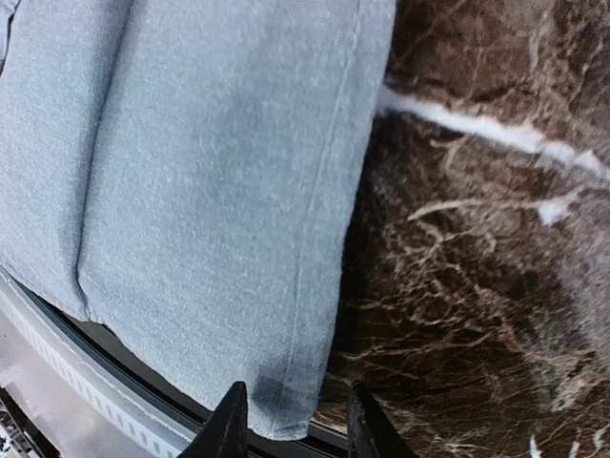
1. At what distance from the camera does the spot at (126,295) appear?
111 millimeters
2. How far is the spot at (110,85) away from the spot at (545,182)?
130 millimeters
3. From this vantage point, how far off is the spot at (548,314)?
69 millimeters
4. What's the range from the camera to the spot at (110,85)?
90 millimeters
5. What distance separates the spot at (193,247) from the camera?
94 millimeters
6. hey which is further back, the spot at (545,182) or the spot at (398,313)
the spot at (398,313)
7. What's the depth of the spot at (456,208) in this frame?
71 millimeters
8. How far are the spot at (456,208) and the spot at (398,313) from each other?
32 millimeters
